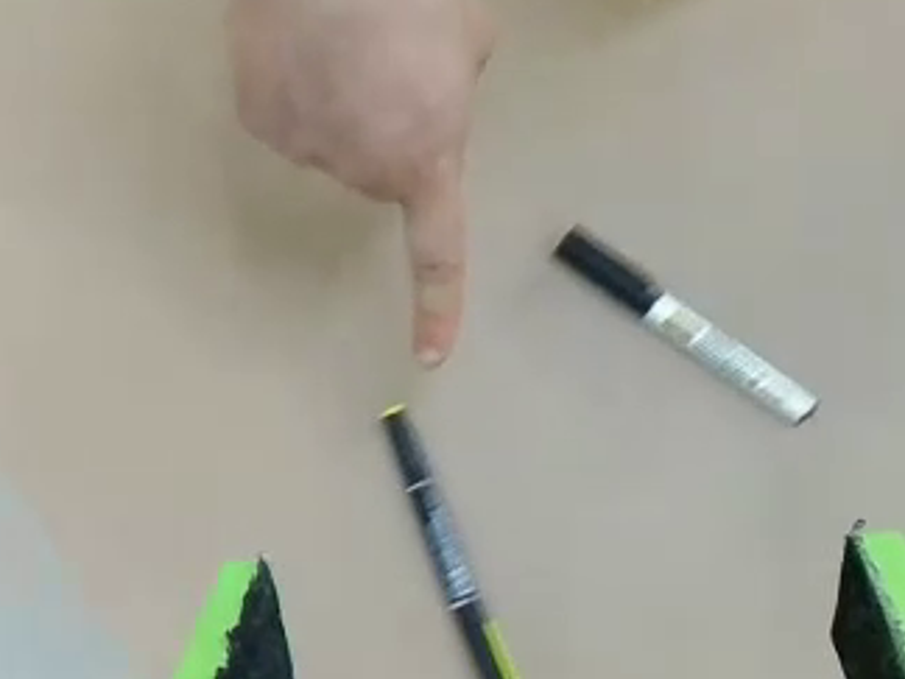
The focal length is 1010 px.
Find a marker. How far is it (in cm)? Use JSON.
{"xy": [601, 264], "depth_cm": 44.9}
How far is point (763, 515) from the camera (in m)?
0.43
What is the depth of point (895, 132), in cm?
50.9
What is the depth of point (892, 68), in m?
0.52
